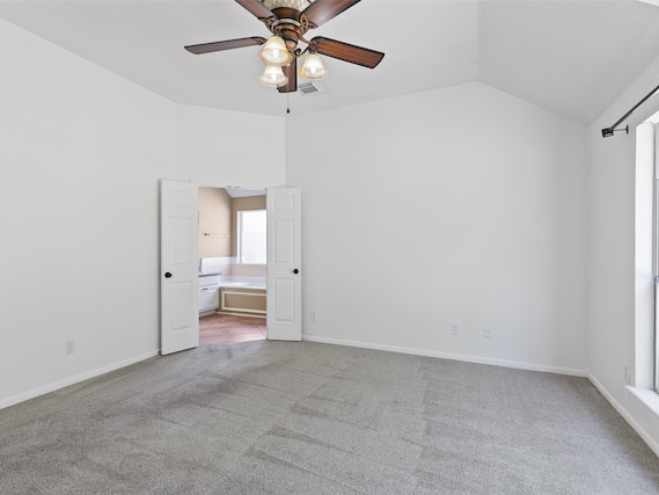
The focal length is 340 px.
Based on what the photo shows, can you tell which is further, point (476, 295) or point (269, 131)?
point (269, 131)

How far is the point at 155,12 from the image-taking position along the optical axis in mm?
2526

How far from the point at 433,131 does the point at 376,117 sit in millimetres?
713

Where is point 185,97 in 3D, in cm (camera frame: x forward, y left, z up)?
(405, 172, 179)

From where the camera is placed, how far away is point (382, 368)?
3.56 m

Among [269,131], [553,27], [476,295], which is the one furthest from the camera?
[269,131]

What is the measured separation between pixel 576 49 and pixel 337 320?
347 cm

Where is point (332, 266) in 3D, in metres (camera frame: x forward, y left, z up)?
(4.49, -0.04, -0.24)

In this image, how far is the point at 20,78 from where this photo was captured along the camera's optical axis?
107 inches

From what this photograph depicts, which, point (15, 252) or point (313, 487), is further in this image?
point (15, 252)

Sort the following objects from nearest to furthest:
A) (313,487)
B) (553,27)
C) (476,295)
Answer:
(313,487) → (553,27) → (476,295)

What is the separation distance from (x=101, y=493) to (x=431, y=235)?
3.52 metres

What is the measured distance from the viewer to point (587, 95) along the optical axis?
9.52 ft

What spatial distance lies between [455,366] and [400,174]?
7.28 ft

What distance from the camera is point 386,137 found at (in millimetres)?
4185

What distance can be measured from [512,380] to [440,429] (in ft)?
4.26

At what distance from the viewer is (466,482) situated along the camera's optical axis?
6.05 ft

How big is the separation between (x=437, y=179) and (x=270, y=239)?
2.25m

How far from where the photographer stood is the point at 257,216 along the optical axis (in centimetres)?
724

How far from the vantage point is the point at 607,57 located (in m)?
2.37

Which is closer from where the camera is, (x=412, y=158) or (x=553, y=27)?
(x=553, y=27)

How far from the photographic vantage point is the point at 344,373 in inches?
134

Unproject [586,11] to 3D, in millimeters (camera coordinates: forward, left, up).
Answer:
(2097, -1527, 1407)
